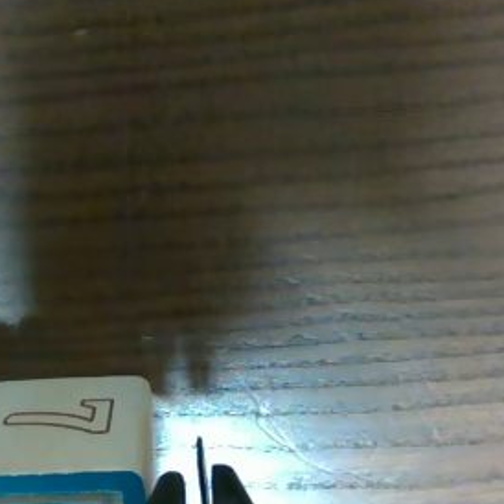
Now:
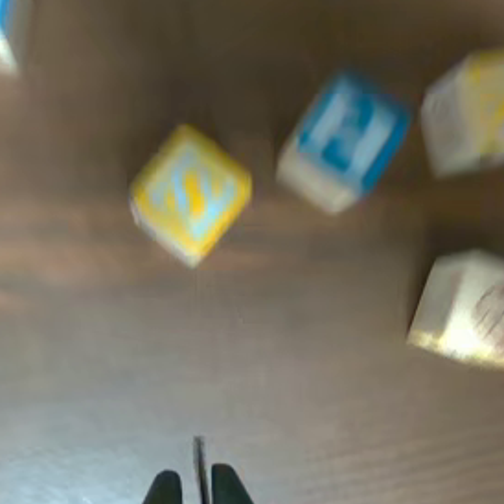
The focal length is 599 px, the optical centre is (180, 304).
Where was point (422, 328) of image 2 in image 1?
out of view
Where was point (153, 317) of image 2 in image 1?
out of view
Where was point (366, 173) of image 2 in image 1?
out of view
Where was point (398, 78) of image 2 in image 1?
out of view
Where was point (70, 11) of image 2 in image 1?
out of view
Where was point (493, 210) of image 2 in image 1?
out of view
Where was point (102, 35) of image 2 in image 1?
out of view
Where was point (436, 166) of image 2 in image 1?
out of view
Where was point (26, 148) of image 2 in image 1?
out of view
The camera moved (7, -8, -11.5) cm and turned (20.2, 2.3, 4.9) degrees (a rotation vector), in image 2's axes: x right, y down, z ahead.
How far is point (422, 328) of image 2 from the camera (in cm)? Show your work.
Same point in image 1: out of view, so can't triangulate
Estimated depth ≈ 22.0 cm
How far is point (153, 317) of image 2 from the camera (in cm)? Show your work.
Same point in image 1: out of view, so can't triangulate
Estimated depth ≈ 22.4 cm
